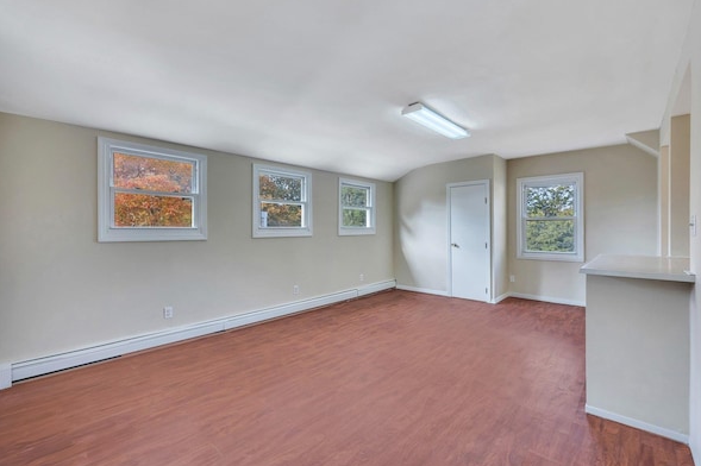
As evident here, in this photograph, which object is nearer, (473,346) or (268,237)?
(473,346)

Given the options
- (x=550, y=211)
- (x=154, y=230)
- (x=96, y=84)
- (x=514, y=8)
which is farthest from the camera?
(x=550, y=211)

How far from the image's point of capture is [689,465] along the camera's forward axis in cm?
179

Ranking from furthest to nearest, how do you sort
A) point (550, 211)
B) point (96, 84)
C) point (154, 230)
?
point (550, 211), point (154, 230), point (96, 84)

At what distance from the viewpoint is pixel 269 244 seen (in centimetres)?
456

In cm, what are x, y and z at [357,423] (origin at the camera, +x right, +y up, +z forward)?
(4, -125, 213)

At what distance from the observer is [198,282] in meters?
3.79

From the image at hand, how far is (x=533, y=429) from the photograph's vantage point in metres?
2.08

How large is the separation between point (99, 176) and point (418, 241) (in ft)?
16.6

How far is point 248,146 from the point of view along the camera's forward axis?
158 inches

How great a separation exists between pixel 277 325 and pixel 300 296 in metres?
0.77

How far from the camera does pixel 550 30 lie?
2.10 m

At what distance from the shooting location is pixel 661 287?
81.0 inches

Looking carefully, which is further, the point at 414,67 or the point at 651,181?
the point at 651,181

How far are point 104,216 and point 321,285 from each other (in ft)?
10.3

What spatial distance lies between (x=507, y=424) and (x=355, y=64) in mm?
2730

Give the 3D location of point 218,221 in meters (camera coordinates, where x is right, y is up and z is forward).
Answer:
(-1.67, 0.14, 4.00)

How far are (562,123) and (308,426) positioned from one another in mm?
4137

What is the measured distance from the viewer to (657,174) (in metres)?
4.53

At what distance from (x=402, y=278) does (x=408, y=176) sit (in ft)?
6.82

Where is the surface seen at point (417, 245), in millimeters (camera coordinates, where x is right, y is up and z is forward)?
(1295, -244, 6369)

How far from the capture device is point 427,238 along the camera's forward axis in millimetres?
6189

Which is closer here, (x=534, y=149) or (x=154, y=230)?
(x=154, y=230)
